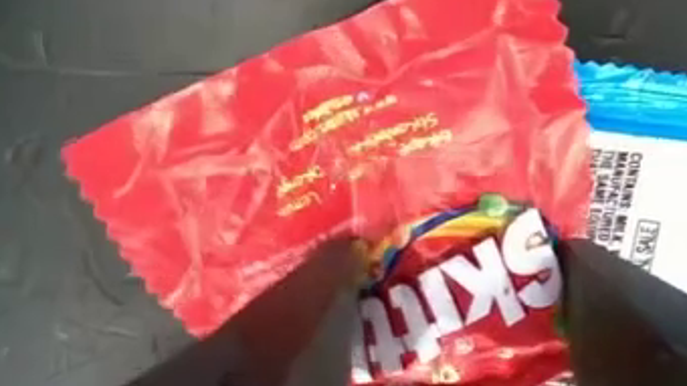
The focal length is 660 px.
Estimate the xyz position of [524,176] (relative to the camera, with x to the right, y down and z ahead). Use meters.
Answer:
(0.027, -0.002, 0.096)

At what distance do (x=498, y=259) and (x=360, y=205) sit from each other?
0.022 metres

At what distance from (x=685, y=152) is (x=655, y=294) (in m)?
0.035

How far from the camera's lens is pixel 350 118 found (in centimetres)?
9.8

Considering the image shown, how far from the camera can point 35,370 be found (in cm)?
13.2

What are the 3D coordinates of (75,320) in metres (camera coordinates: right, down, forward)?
(-0.051, 0.024, 0.129)

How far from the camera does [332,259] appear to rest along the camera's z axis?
95 millimetres

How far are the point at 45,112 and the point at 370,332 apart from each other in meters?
0.070

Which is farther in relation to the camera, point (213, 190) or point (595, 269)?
point (213, 190)

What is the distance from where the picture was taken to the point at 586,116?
4.12 inches

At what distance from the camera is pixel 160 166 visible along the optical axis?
0.361 ft

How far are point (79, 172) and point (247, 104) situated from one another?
0.033 metres

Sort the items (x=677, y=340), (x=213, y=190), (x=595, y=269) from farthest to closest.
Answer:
(x=213, y=190) → (x=595, y=269) → (x=677, y=340)

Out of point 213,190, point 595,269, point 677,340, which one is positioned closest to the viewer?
point 677,340

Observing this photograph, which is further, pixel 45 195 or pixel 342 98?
pixel 45 195

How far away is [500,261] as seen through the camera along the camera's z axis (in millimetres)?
95

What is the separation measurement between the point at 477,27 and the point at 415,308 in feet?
0.139

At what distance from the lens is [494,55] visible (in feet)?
0.308

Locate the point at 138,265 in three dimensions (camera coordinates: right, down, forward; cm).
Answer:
(-3.5, 1.2, 11.3)

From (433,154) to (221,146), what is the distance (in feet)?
0.113

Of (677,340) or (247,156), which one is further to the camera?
(247,156)

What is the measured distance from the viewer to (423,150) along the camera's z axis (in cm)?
9.7

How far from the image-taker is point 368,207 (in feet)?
0.328
